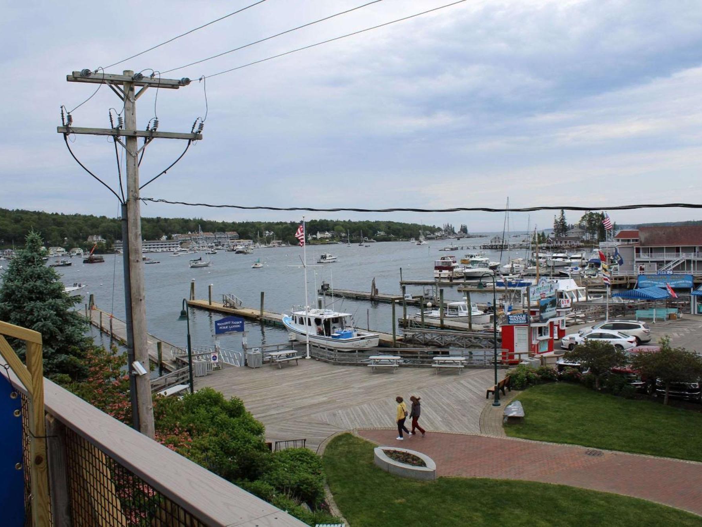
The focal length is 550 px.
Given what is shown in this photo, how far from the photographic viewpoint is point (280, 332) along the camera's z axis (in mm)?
46850

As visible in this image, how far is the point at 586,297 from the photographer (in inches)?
1964

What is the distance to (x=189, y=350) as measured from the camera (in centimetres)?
1752

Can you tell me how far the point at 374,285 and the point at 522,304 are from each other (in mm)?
24432

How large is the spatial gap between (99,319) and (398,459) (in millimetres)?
45733

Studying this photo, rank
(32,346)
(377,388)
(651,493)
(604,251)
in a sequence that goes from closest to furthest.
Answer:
(32,346) < (651,493) < (377,388) < (604,251)

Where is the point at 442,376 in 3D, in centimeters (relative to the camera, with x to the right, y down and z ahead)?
(351, 437, 2109)

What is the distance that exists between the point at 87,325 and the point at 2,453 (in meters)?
17.3

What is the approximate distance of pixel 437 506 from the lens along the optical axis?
10.5 m

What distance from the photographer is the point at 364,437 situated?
14.8 meters

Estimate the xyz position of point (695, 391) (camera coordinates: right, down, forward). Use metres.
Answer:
(10.23, 3.81, 16.39)

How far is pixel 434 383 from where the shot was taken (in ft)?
66.1

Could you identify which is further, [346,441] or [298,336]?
[298,336]

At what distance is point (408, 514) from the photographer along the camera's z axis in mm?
10086

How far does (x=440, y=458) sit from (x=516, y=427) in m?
3.19

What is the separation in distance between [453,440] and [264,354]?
1217cm

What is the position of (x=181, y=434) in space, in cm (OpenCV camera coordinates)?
(-313, 316, 1006)

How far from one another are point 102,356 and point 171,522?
1552 cm

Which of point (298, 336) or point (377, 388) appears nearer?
point (377, 388)

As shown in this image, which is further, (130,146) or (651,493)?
(651,493)

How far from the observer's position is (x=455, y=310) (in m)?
46.2

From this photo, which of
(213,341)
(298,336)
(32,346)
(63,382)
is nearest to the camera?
(32,346)

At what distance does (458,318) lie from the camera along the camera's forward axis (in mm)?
44917
